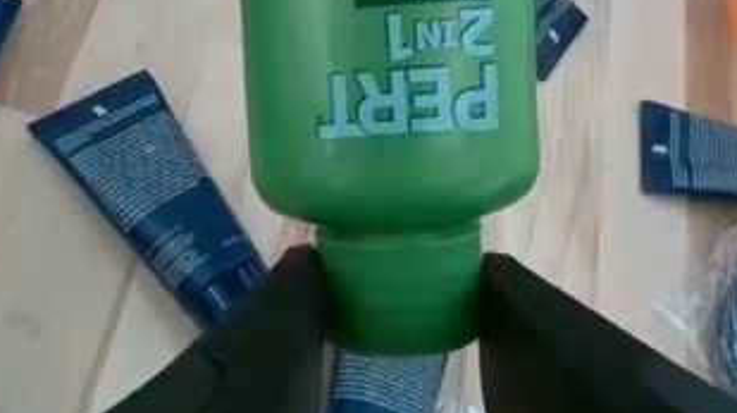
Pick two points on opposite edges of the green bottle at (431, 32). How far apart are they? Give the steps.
Real span ≈ 3.6 cm
Endpoints: (243, 38), (534, 29)
Span in pixels = sqrt((534 - 243)^2 + (38 - 29)^2) = 291 px
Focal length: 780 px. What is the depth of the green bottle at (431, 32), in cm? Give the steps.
Depth = focal length * real span / span in pixels = 780 * 3.6 / 291 = 9.6 cm
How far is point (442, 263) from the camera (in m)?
0.10
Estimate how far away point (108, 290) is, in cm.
25.2
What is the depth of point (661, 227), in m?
0.34
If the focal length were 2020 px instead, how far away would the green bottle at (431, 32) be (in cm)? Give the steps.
Depth = focal length * real span / span in pixels = 2020 * 3.6 / 291 = 25.0 cm
